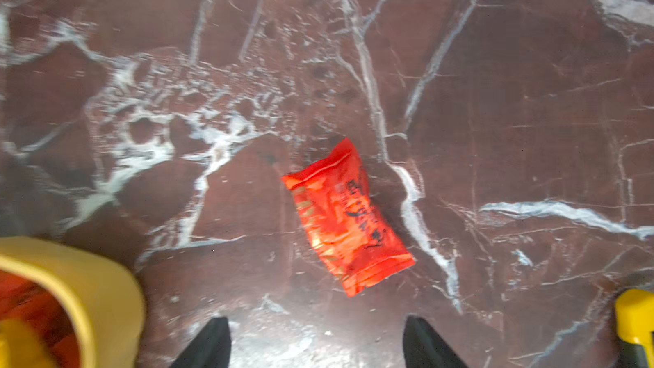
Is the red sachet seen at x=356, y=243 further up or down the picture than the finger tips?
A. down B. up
B
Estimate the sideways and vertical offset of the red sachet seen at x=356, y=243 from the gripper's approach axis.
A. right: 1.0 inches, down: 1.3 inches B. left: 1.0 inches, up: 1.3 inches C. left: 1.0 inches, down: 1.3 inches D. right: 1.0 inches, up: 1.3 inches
A
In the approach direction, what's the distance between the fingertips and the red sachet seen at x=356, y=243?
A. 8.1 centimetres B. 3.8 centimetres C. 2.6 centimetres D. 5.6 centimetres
A
